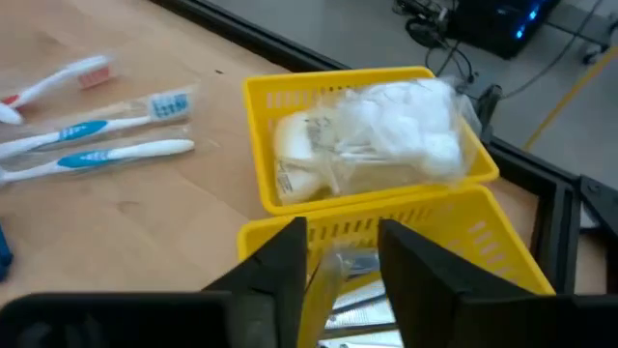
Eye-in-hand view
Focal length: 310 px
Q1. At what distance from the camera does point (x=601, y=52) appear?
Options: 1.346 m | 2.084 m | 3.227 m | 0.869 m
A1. 2.084 m

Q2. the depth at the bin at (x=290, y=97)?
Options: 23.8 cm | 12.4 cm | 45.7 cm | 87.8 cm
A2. 23.8 cm

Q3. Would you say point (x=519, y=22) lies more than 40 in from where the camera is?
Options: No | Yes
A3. Yes

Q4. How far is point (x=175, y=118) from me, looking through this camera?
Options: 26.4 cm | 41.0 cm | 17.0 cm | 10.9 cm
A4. 26.4 cm

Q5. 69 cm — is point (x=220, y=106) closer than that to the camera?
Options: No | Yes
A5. Yes

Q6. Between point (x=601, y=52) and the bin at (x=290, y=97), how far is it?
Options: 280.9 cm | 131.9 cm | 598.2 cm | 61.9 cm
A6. 280.9 cm

